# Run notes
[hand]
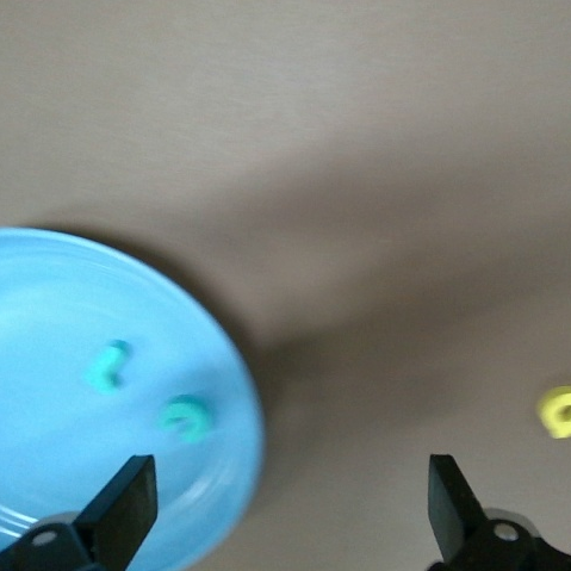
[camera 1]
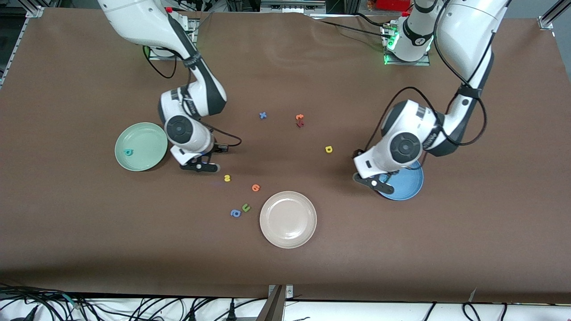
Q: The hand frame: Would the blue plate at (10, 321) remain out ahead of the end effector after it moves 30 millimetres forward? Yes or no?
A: yes
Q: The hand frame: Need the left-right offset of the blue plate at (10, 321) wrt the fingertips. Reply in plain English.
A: My estimate is 139 millimetres to the left.
